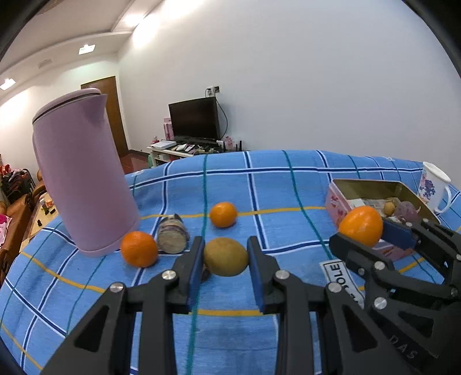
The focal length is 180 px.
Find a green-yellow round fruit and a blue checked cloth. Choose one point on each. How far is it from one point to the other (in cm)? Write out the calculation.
Green-yellow round fruit: pixel (224, 257), depth ≈ 10.1 cm
Blue checked cloth: pixel (234, 340), depth ≈ 11.8 cm
Difference in the image plane ≈ 9.2 cm
Depth difference = 11.8 − 10.1 = 1.7 cm
Distance = √(difference in the image plane² + depth difference²) = √(9.2² + 1.7²) = 9.4 cm
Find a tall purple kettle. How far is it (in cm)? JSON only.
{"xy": [88, 180], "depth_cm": 17.6}
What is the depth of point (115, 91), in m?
3.044
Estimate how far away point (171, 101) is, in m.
2.102
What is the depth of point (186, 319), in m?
0.138
